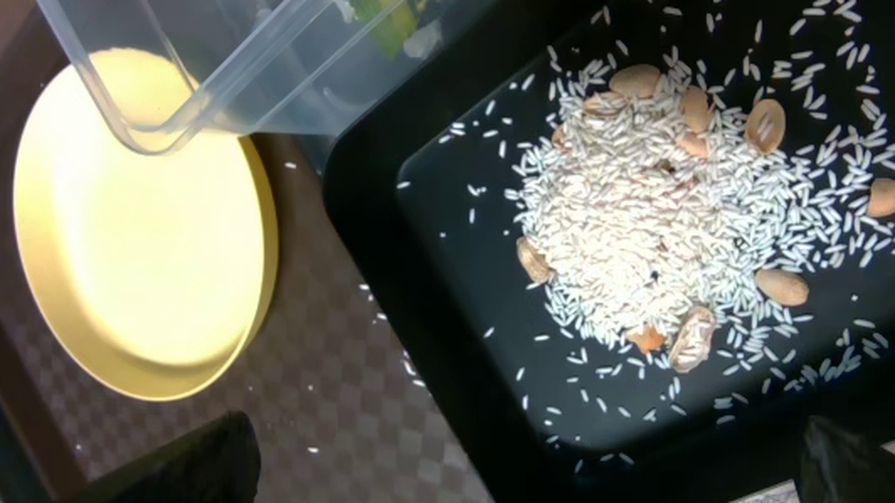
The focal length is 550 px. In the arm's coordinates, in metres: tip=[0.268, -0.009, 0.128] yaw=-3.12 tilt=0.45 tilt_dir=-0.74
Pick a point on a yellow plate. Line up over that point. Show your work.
Yellow plate: at (148, 229)
Spot straight below the gripper: (631, 312)
Error right in the picture ~ -0.271 m
Error up in the picture ~ 0.026 m
Picture right, in the arm's axes = (cos(yaw), sin(yaw)) = (cos(-3.12), sin(-3.12)) = (-1.000, -0.022)
Picture up, in the arm's axes = (-sin(yaw), cos(yaw)) = (0.022, -1.000)
Move = error right * picture right + error up * picture up = -0.271 * (-1.000, -0.022) + 0.026 * (0.022, -1.000) = (0.272, -0.020) m
New position = tip + move = (0.268, -0.009) + (0.272, -0.020) = (0.540, -0.029) m
Distance to move = sqrt(0.272**2 + (-0.020)**2) = 0.273 m
Lined up before the move (within 0.02 m)? 0.273 >= 0.02, so no
